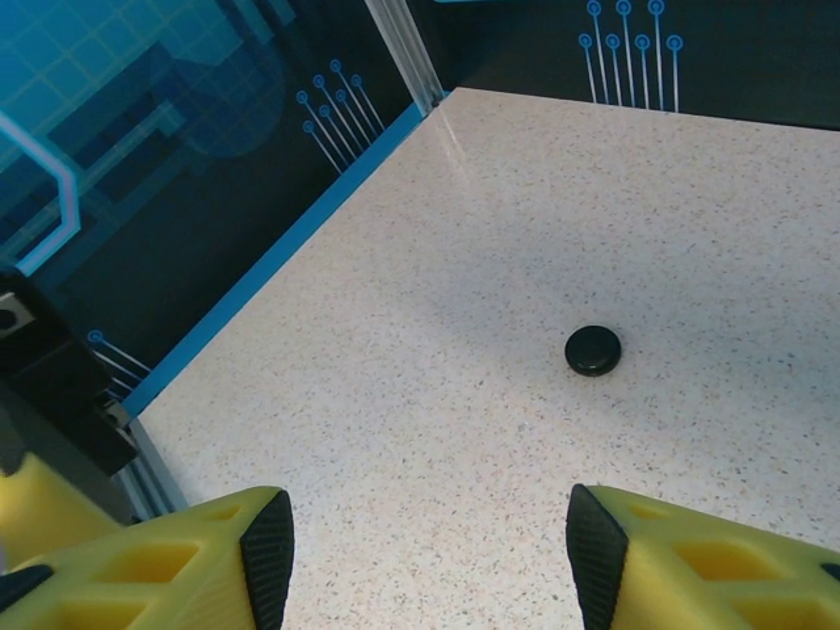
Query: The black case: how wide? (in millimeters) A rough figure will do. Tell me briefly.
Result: roughly 48 mm
